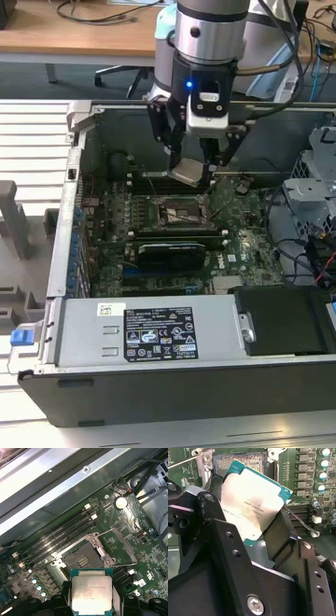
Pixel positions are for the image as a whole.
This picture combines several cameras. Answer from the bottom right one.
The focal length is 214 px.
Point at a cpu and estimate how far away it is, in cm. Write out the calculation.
Location: (252, 505)
Edge pixels: (221, 488), (273, 519)
Size in pixels = √((273 − 221)² + (519 − 488)²) = 61 px
Real size ≈ 4.1 cm
Depth = focal length × real size / size in pixels = 214 × 4.1 / 61 = 14.4 cm
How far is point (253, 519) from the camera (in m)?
0.147
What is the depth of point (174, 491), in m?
0.103
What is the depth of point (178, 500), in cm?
10.3
